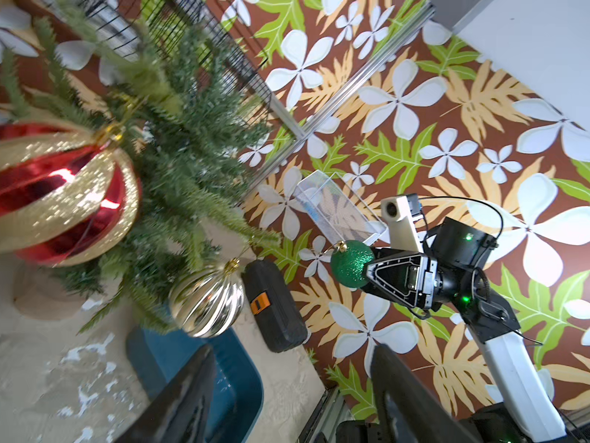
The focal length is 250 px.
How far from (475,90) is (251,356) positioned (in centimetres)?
93.3

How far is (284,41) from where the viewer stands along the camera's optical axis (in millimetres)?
611

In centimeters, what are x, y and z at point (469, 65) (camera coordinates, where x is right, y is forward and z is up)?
(52.9, 74.5, 44.3)

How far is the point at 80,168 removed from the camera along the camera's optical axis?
120mm

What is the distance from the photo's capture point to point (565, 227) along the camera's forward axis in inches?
24.21

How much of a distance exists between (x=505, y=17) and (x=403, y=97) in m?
0.328

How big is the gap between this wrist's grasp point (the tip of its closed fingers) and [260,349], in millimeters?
601

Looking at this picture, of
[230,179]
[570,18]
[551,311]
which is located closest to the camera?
[230,179]

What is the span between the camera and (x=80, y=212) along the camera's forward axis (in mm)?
122

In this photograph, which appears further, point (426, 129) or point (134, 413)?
point (426, 129)

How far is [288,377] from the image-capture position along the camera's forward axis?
2.136ft

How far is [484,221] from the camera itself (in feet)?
2.259

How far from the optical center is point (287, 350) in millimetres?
680

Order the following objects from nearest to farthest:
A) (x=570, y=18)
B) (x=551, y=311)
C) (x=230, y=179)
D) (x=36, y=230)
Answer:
1. (x=36, y=230)
2. (x=230, y=179)
3. (x=551, y=311)
4. (x=570, y=18)

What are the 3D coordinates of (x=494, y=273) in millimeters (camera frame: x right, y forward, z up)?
(538, 667, -131)

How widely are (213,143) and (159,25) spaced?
339 millimetres

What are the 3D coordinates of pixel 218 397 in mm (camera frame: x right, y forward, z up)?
(-142, 460, -304)

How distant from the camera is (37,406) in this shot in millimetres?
280

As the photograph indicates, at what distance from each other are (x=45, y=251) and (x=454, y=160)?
2.869 feet

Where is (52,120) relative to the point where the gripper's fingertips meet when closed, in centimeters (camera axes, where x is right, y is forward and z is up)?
(-12.4, 3.0, 9.8)

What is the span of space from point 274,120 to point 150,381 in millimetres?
710

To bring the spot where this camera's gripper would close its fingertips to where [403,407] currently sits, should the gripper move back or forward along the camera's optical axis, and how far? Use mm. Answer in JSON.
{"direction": "back", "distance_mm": 25}

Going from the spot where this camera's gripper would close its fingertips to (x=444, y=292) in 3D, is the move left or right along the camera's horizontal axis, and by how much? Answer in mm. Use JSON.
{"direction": "right", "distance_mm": 222}

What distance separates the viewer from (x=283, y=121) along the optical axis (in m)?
0.799

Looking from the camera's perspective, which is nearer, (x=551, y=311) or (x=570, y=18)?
(x=551, y=311)

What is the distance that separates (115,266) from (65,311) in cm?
22.4

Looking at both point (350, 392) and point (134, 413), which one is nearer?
point (134, 413)
